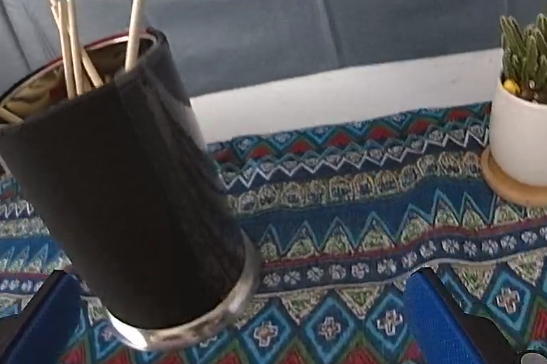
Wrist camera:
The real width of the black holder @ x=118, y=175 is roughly 9.7 centimeters.
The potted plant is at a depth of 21.9 centimeters.
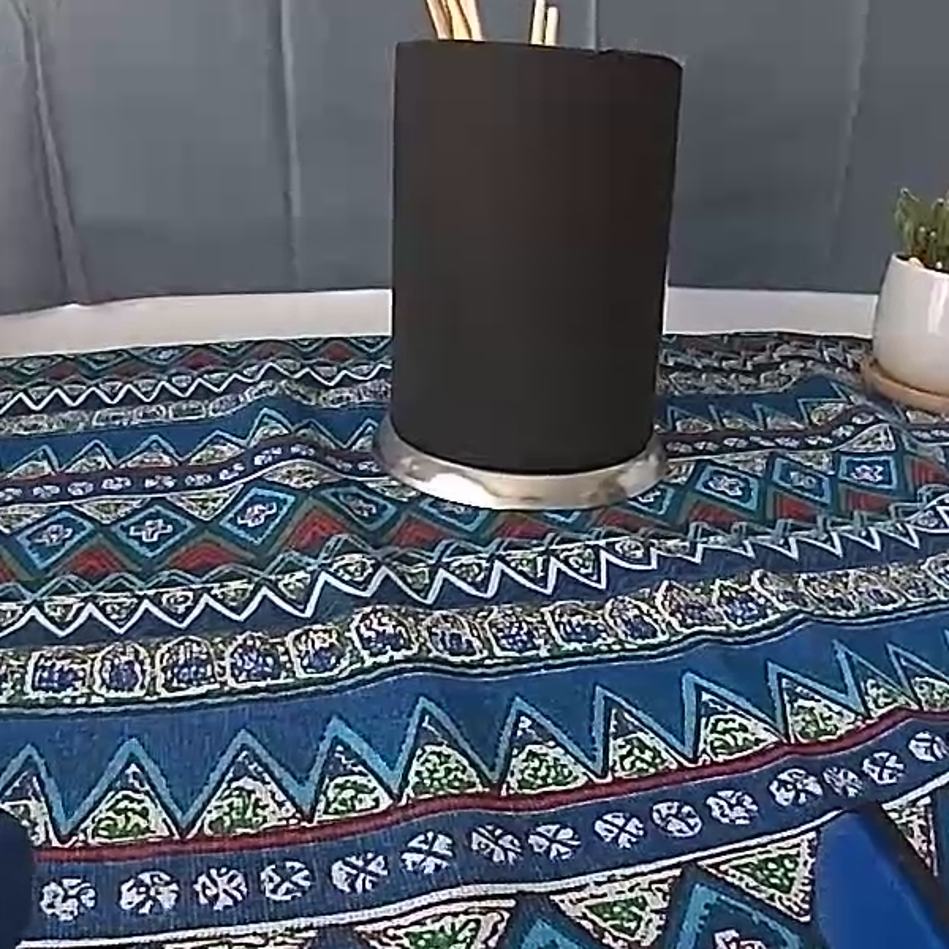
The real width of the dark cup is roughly 10.0 centimeters.
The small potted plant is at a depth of 45.1 centimeters.
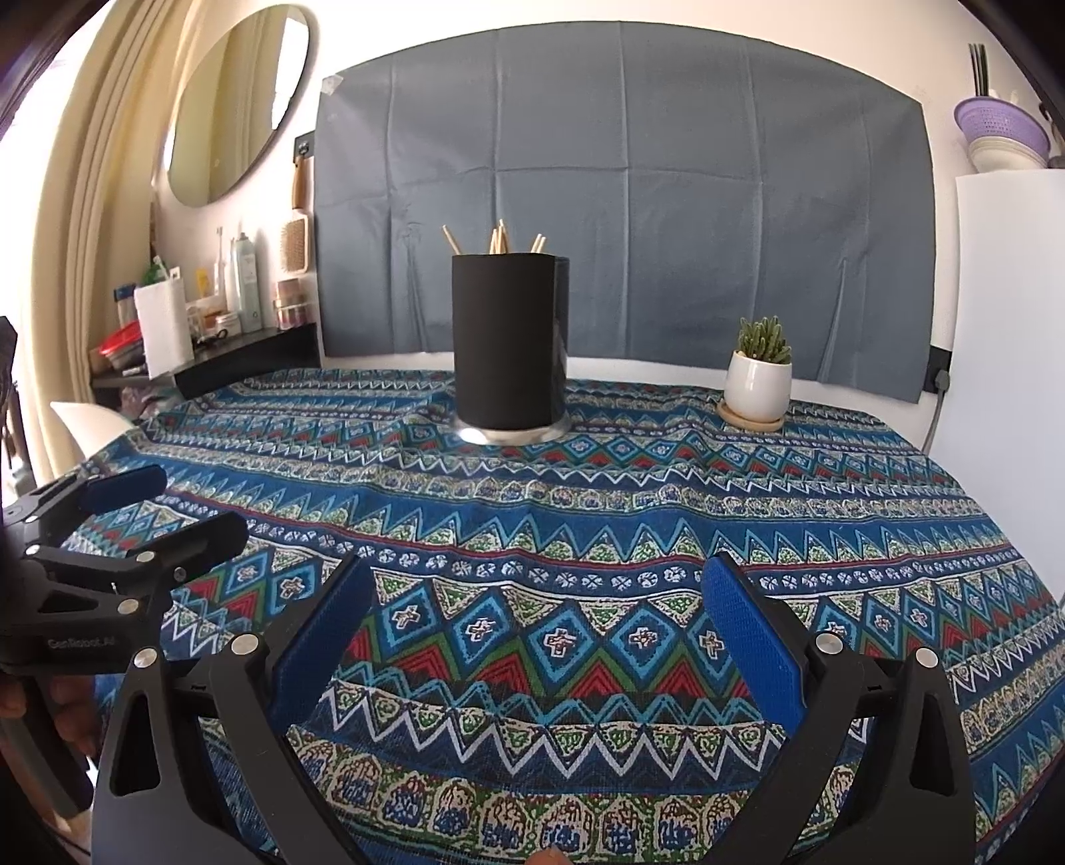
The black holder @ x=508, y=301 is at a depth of 31.4 centimeters.
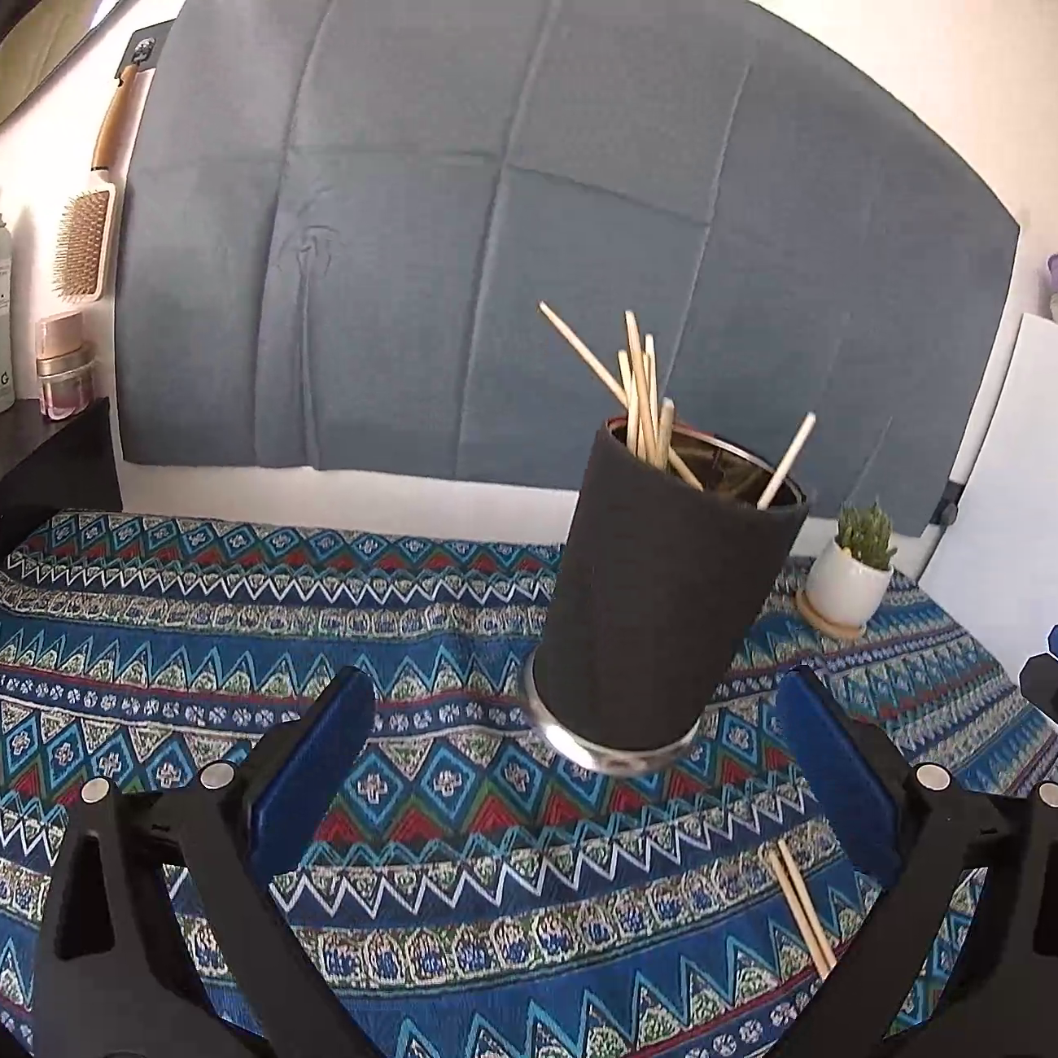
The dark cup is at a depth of 19.9 centimeters.
